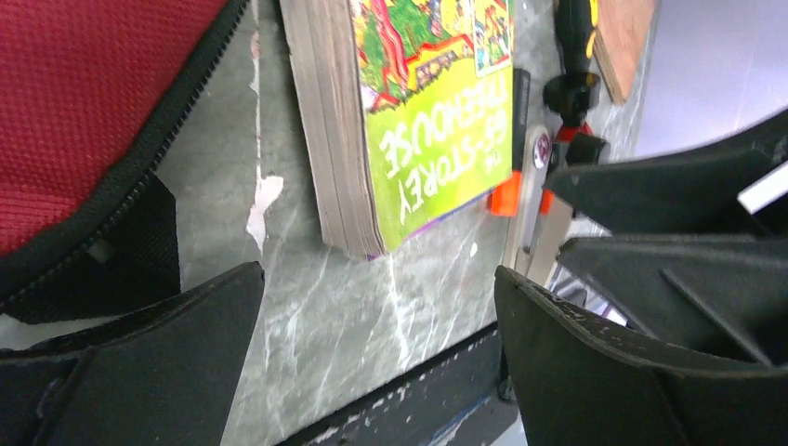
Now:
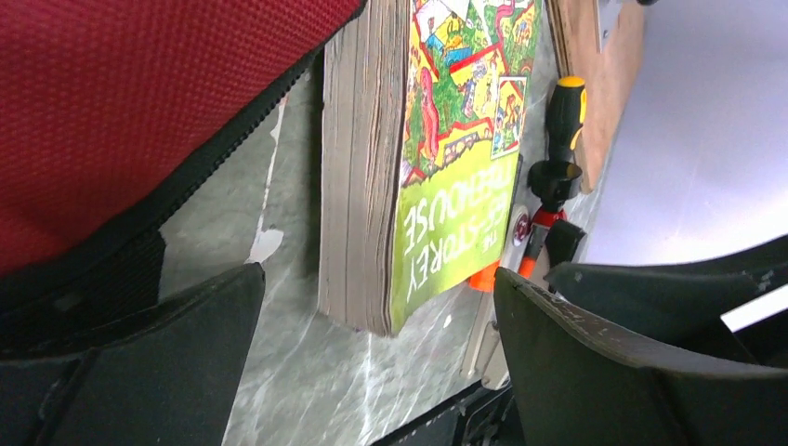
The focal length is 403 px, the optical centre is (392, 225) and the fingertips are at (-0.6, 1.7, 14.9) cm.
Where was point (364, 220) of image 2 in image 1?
[343, 151]
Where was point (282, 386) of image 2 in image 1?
[311, 317]
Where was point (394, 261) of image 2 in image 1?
[376, 185]
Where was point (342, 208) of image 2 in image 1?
[323, 143]
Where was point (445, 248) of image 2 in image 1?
[439, 170]
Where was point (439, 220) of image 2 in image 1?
[425, 144]
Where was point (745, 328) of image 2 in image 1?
[766, 207]
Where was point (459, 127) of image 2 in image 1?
[429, 48]
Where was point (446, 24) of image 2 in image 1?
out of view
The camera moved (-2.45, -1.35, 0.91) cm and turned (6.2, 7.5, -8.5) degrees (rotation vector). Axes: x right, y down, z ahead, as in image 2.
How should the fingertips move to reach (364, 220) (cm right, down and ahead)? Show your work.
Match in image 1: (343, 151)
Lens distortion: small
Without the rotation = (343, 151) rotated by (-6.2, -7.5, 8.5) degrees = (298, 184)
Shift in x = 298 - 364 = -66 px
Pixels from centre = 298 - 392 = -94 px
Depth = (focal length × move right - pixels from centre × move ahead) / shift = (403 × (-2.45) - (-94) × 0.91) / (-66) = (-987.35 - (-85.54)) / (-66) = -901.81 / (-66) = 13.7 cm
Right of the camera = (x - centre x) × depth / focal length = (364 - 392) × 13.7 / 403 = -1.0 cm
Down from the camera = (y - centre y) × depth / focal length = (220 - 225) × 13.7 / 403 = -0.2 cm
From the fingertips = (right, down, depth) - fingertips = (-1.0, -0.2, 13.7) - (-0.6, 1.7, 14.9) = (-0.4, -1.9, -1.2) cm
Between the fingers? no
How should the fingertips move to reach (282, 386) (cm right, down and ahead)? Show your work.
Match in image 1: (311, 317)
Lens distortion: small
Without the rotation = (311, 317) rotated by (-6.2, -7.5, 8.5) degrees = (234, 351)
Shift in x = 234 - 282 = -48 px
Pixels from centre = 234 - 392 = -158 px
Depth = (focal length × move right - pixels from centre × move ahead) / shift = (403 × (-2.45) - (-158) × 0.91) / (-48) = (-987.35 - (-143.78)) / (-48) = -843.57 / (-48) = 17.6 cm
Right of the camera = (x - centre x) × depth / focal length = (282 - 392) × 17.6 / 403 = -4.8 cm
Down from the camera = (y - centre y) × depth / focal length = (386 - 225) × 17.6 / 403 = 7.0 cm
From the fingertips = (right, down, depth) - fingertips = (-4.8, 7.0, 17.6) - (-0.6, 1.7, 14.9) = (-4.2, 5.3, 2.7) cm
Between the fingers? no
